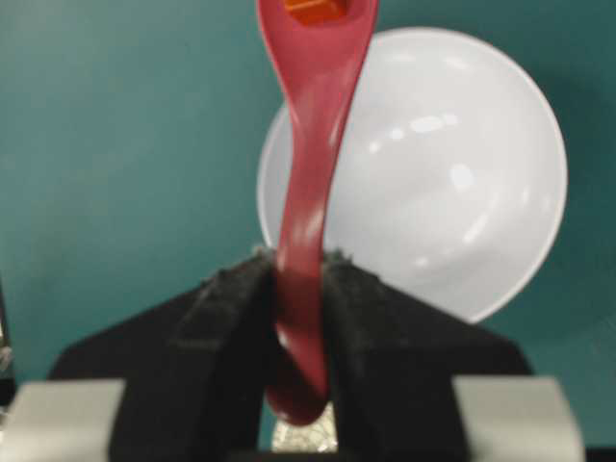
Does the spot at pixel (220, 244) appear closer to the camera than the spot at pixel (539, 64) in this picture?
no
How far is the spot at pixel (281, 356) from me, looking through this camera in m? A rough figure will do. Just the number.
0.15
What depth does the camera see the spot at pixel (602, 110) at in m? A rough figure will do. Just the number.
0.33
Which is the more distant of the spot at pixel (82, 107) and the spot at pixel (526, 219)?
spot at pixel (82, 107)
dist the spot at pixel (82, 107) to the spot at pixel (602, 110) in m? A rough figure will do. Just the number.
0.36
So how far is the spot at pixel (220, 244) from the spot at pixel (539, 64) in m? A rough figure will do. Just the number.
0.22
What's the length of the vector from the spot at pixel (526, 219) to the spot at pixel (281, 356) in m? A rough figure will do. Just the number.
0.19
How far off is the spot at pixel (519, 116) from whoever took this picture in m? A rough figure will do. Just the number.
0.30
